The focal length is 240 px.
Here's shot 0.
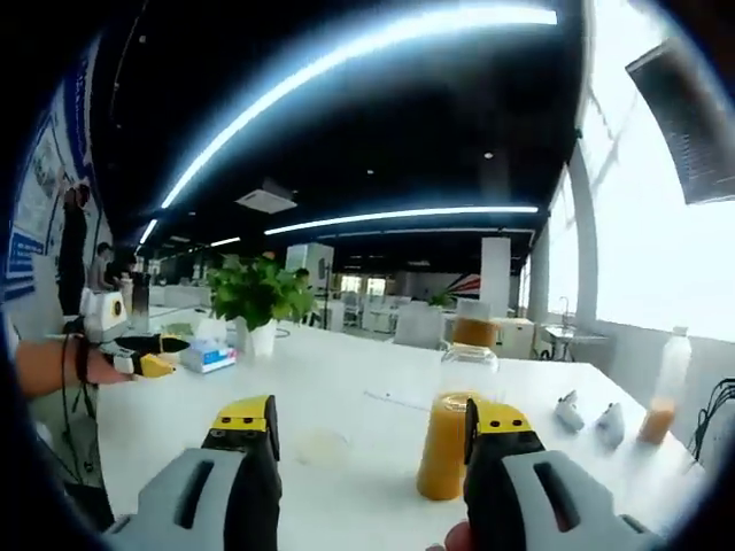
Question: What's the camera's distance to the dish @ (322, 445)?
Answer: It's roughly 30 centimetres from the lens.

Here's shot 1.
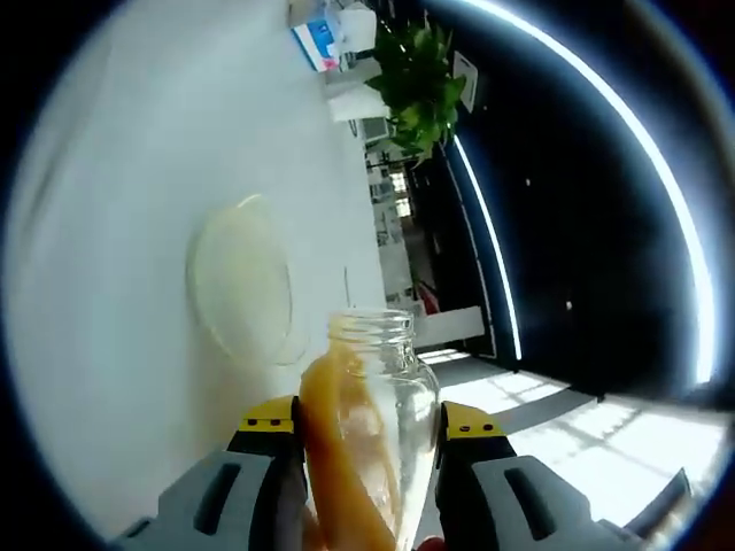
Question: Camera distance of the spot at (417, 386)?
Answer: The depth is 9 centimetres.

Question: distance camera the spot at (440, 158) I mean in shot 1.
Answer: Depth: 492 centimetres.

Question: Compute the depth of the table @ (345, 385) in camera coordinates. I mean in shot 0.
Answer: Around 58 centimetres.

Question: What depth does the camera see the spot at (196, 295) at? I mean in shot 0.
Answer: Somewhere near 166 centimetres.

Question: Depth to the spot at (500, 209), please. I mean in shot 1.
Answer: Somewhere near 343 centimetres.

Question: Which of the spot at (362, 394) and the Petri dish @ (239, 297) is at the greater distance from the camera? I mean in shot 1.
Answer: The farther one is the Petri dish @ (239, 297).

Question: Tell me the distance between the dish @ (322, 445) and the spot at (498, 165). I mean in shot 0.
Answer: approx 334 centimetres

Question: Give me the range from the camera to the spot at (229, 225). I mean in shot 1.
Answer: That's 11 centimetres.

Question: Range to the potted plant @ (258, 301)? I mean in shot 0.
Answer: Close to 65 centimetres.

